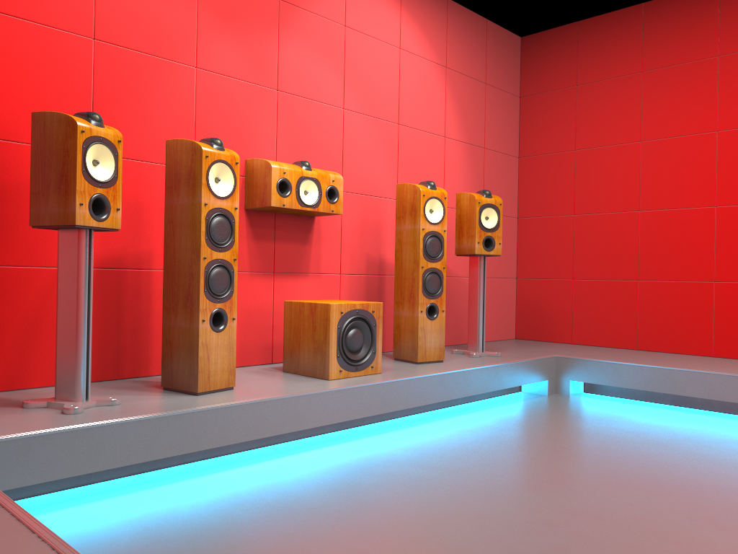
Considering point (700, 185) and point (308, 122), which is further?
point (700, 185)

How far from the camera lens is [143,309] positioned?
9.74 feet

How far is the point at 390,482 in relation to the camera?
7.51 ft

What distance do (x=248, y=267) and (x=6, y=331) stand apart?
119 centimetres

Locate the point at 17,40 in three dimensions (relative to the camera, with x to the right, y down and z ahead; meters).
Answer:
(-1.41, -0.95, 2.57)

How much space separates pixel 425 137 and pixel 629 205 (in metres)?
1.59

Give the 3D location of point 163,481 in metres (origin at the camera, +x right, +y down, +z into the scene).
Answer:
(-0.72, 0.72, 2.26)

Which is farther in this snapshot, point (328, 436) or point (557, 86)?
point (557, 86)

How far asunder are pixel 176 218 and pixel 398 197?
151 cm

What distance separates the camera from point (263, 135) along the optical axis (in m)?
3.44

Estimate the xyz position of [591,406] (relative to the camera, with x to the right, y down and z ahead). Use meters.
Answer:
(1.31, 0.76, 3.77)

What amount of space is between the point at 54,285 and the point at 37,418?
765 millimetres

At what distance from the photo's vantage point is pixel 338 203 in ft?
11.6

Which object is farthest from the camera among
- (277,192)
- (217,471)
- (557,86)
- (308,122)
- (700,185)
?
(557,86)

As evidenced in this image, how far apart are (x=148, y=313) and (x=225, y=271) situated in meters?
0.58

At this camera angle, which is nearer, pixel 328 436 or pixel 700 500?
pixel 700 500

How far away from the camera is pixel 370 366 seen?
318 centimetres

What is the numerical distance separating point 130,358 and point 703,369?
3071mm

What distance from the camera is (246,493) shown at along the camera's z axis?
2.15 metres

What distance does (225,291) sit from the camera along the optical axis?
2648 mm

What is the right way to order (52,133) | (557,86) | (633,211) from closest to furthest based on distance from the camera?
(52,133) < (633,211) < (557,86)

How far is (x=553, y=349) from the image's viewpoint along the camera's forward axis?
4538 mm

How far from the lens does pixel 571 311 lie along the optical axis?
16.2 ft
